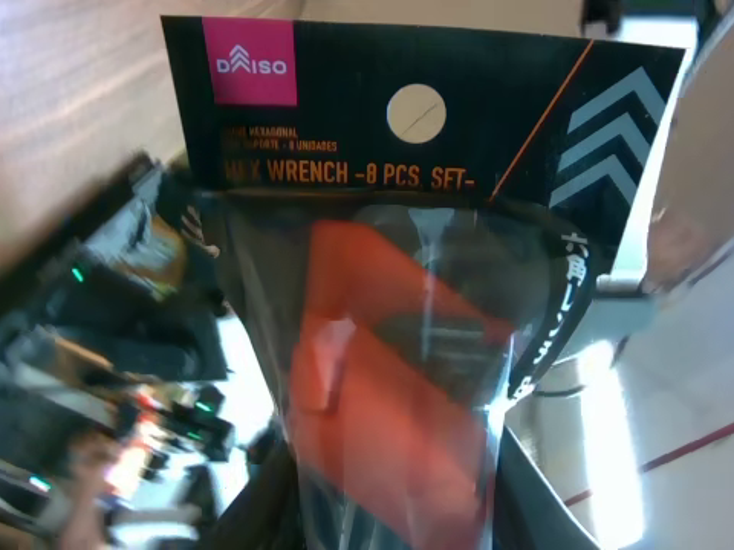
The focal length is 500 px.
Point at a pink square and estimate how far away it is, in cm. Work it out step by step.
Position in the image: (250, 43)
Opposite edges: (208, 62), (294, 62)
Span in the image = 294 − 208 = 86 px
Real span ≈ 1.4 cm
Distance from the camera = focal length × real span / span in the image = 500 × 1.4 / 86 = 8.1 cm
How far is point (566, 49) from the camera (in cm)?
8.2
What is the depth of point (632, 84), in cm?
8.5
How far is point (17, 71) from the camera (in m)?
0.253
